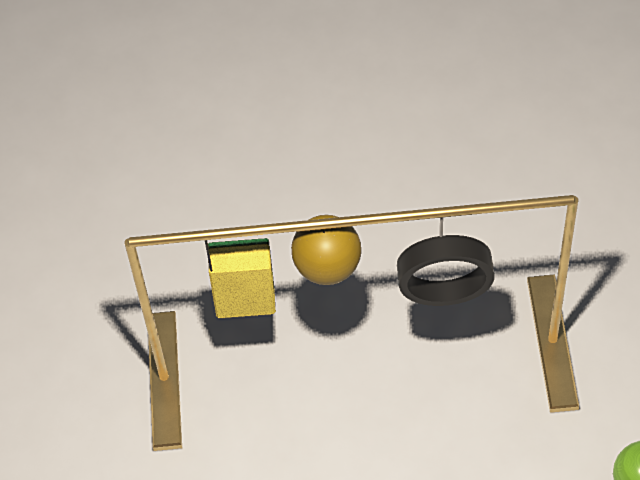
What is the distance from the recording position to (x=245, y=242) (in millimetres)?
1674

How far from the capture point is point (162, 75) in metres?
2.059

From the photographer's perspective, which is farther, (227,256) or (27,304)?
(27,304)

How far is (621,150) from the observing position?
1.974 metres

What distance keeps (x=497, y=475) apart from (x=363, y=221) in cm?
33.7

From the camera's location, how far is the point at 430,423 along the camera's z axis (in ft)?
5.918

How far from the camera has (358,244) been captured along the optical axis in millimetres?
1635

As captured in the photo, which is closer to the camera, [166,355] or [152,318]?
[152,318]

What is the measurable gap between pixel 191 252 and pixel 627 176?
49.7 cm

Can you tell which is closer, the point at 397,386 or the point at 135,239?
the point at 135,239

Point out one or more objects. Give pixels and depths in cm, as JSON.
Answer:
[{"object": "ball", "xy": [326, 253], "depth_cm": 161.5}]

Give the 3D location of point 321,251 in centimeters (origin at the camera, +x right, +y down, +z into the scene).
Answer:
(0.1, 1.1, 161.5)

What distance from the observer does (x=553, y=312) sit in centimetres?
178.2

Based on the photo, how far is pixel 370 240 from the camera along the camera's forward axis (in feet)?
6.316

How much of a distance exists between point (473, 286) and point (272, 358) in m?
0.268

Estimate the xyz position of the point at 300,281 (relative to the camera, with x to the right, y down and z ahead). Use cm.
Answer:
(-2.1, 4.5, 190.1)

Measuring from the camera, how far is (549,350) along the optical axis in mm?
1829

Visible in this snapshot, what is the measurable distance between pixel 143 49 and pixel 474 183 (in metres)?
0.437
